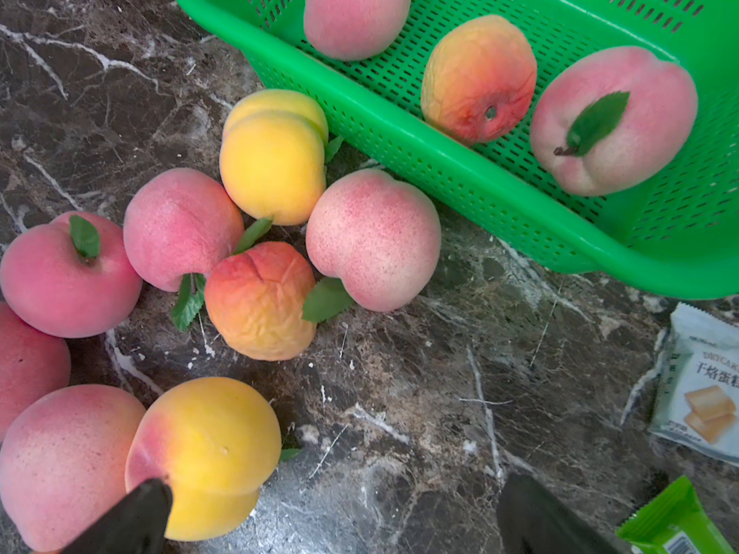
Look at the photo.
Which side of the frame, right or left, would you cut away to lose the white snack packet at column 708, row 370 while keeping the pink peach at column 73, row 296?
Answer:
right
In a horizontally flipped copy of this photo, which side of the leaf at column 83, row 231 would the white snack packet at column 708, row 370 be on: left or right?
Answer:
left
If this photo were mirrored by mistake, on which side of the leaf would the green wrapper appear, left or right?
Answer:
left
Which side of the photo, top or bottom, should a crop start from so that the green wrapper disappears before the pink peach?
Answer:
bottom
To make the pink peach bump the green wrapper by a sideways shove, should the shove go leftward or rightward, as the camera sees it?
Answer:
rightward
